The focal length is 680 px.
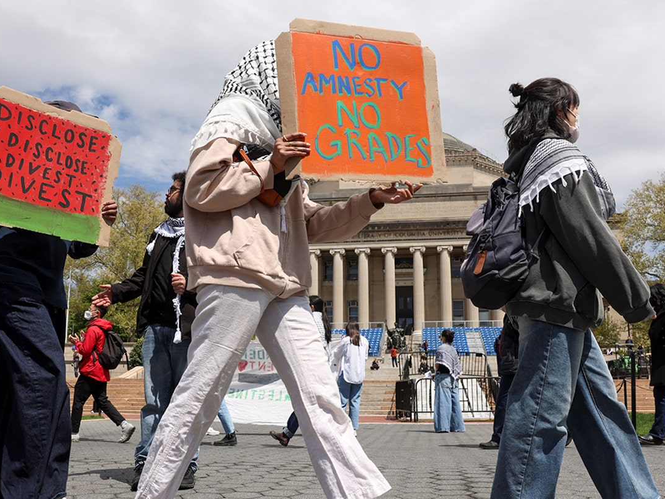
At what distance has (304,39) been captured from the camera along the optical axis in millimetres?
3376

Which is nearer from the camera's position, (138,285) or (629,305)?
(629,305)

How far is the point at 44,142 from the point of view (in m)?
3.80

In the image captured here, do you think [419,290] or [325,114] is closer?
[325,114]

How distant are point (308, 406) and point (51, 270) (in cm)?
180

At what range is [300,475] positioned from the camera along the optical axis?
216 inches

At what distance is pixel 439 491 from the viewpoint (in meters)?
4.66

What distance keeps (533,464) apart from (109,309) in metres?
42.0

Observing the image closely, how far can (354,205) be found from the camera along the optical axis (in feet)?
11.3

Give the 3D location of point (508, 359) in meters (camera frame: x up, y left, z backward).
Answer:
(-1.42, -2.28, -8.90)

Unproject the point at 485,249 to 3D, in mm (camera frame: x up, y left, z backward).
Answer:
(-1, -673, -3025)

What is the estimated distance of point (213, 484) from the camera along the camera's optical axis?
190 inches

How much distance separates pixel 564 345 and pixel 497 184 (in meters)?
0.85

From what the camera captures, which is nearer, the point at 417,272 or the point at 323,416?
the point at 323,416

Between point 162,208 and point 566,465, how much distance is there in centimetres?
4158

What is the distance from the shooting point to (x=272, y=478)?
528cm

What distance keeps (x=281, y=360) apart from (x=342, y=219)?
33.3 inches

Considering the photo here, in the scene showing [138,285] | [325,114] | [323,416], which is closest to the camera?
[323,416]

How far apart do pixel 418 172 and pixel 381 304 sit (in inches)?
2562

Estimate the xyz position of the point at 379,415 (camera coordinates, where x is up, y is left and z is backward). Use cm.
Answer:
(-515, -146, -2119)

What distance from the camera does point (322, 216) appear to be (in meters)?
3.52

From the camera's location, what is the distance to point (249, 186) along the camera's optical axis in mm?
2911

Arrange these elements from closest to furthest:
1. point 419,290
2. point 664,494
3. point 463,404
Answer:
point 664,494, point 463,404, point 419,290
